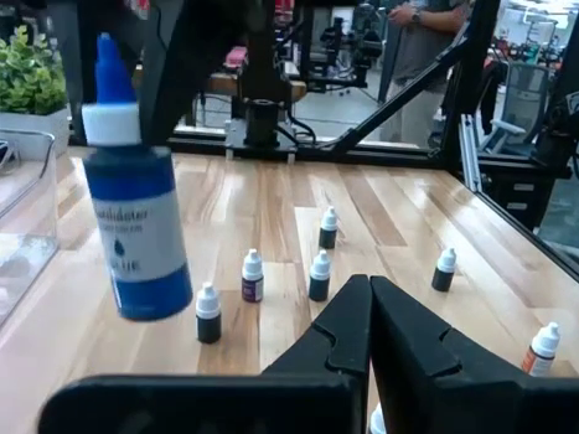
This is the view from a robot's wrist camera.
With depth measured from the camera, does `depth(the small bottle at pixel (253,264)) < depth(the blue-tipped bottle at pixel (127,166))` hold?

no

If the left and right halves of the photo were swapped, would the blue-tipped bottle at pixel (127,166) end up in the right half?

yes

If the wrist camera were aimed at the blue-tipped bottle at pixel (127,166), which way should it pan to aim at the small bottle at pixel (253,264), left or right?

right

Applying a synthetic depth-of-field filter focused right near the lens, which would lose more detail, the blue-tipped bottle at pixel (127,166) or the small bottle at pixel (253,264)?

the small bottle

